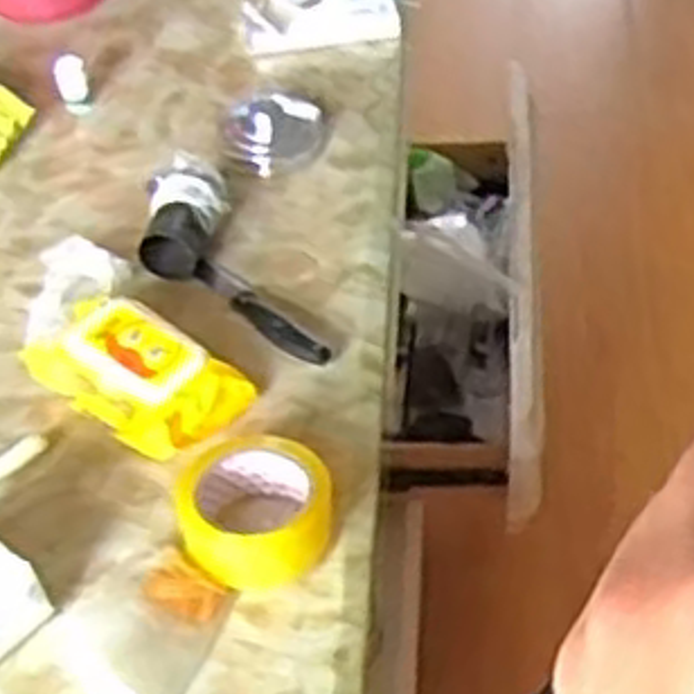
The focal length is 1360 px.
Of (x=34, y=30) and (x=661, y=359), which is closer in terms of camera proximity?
(x=34, y=30)

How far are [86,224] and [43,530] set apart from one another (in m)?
0.344

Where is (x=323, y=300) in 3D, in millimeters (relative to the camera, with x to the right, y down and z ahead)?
(-18, -37, 1129)

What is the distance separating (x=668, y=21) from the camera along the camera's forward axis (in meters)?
2.212

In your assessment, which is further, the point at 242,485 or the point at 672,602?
the point at 242,485

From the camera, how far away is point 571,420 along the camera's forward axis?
1638 mm

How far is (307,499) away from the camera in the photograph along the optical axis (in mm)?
960

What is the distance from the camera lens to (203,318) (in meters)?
1.156

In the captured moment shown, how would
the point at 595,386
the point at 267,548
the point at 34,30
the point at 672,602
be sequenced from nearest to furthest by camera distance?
the point at 672,602 < the point at 267,548 < the point at 34,30 < the point at 595,386

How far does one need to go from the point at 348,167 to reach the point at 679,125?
2.628ft

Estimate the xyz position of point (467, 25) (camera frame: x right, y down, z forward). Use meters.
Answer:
(0.188, -0.493, 2.139)

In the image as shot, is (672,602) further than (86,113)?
No

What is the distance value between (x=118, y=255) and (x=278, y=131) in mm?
197

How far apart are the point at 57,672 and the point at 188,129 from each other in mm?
588

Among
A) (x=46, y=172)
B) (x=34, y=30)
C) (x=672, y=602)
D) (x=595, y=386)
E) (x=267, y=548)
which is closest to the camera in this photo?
(x=672, y=602)

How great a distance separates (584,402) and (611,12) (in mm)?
820

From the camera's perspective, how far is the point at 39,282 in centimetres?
117.9

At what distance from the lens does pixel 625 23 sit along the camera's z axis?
7.211 ft

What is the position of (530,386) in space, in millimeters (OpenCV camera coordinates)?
(173, 37, 1275)

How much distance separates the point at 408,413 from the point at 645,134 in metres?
0.657

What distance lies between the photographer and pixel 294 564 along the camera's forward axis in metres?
0.940

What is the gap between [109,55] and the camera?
1.411 m

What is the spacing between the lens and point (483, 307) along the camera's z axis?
1.439 metres
